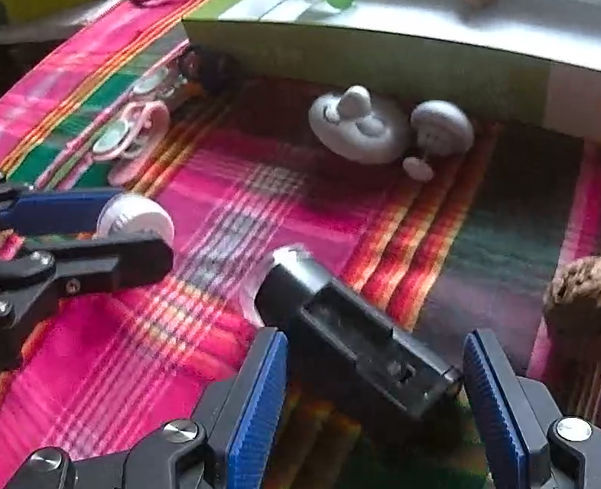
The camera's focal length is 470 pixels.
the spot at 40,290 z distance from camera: 0.120 m
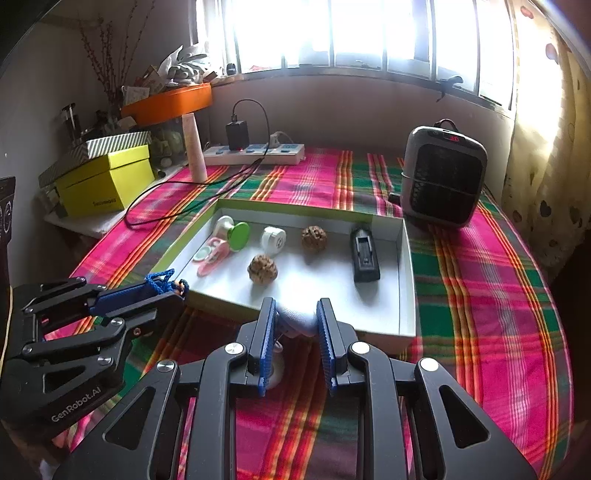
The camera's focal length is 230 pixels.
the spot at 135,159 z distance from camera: 0.400 m
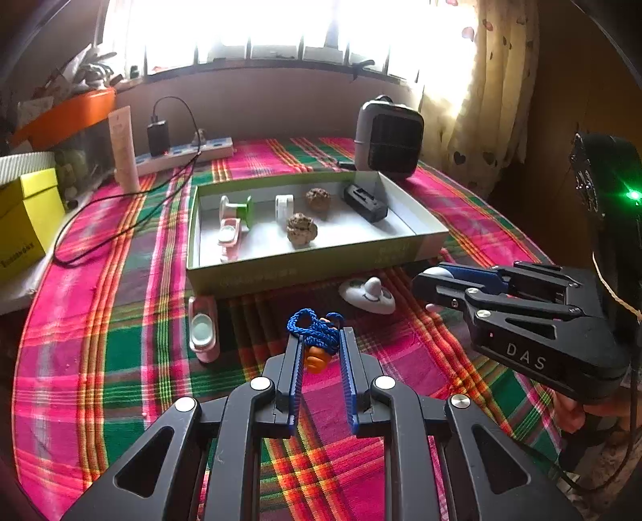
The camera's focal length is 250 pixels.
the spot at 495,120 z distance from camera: 0.590 m
